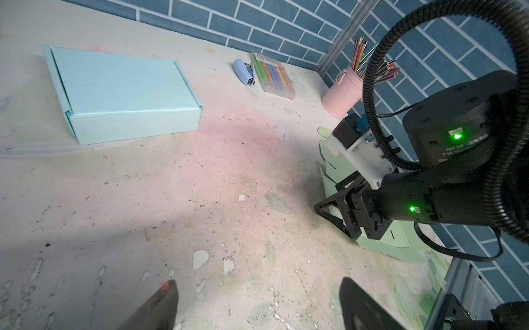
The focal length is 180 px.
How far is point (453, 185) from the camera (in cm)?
17.6
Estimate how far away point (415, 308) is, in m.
0.347
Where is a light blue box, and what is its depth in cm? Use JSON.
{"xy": [125, 96], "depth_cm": 23.2}
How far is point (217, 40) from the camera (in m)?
0.517
